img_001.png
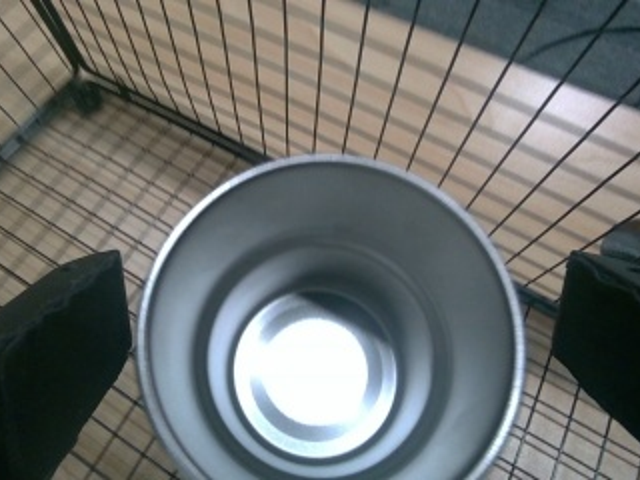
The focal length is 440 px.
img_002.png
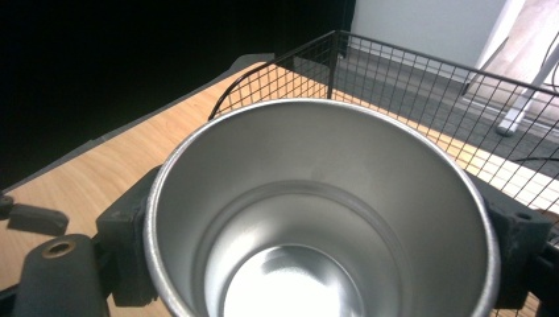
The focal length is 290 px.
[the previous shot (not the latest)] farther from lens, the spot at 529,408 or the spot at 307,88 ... The spot at 307,88.
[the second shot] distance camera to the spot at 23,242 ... 33.8 centimeters.
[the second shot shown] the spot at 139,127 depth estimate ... 48.5 centimeters.
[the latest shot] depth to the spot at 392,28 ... 172.6 centimeters.
